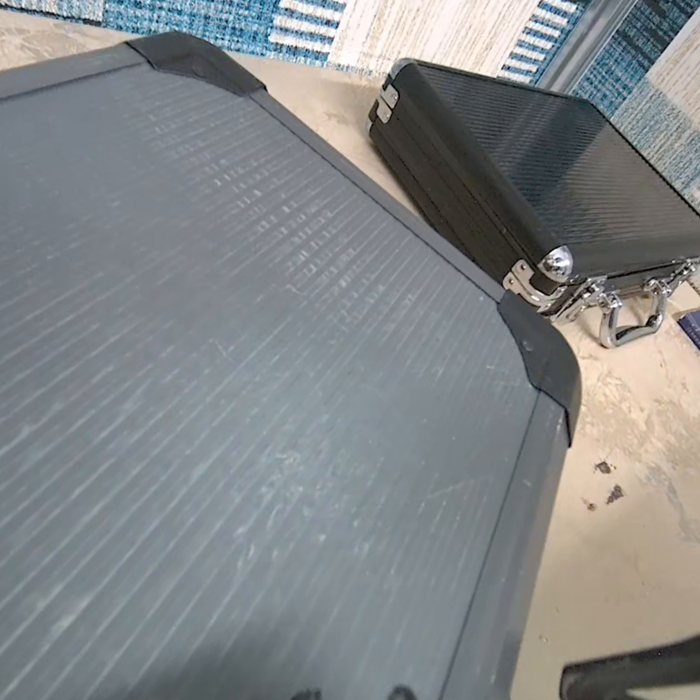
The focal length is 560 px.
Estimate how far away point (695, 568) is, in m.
0.334
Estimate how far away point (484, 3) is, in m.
0.573
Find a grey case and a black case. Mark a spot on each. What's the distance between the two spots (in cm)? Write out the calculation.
Grey case: pixel (73, 428), depth ≈ 13.6 cm
Black case: pixel (513, 164), depth ≈ 39.8 cm
Gap in the image plane ≈ 24.1 cm
Depth gap = 39.8 - 13.6 = 26.2 cm
Total distance = √(gap in the image plane² + depth gap²) = √(24.1² + 26.2²) = 35.6 cm
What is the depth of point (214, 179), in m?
0.226
